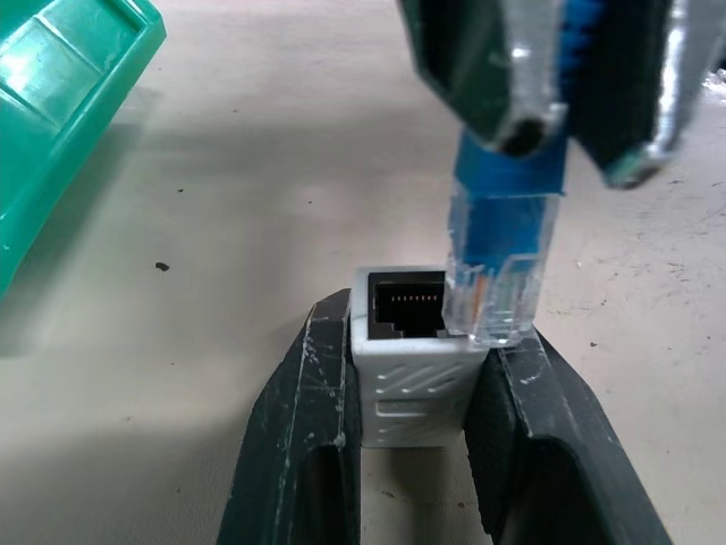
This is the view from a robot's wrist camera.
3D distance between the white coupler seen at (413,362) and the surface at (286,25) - 9.2 in
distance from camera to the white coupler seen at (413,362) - 2.7 in
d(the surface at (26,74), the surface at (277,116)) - 3.2 in
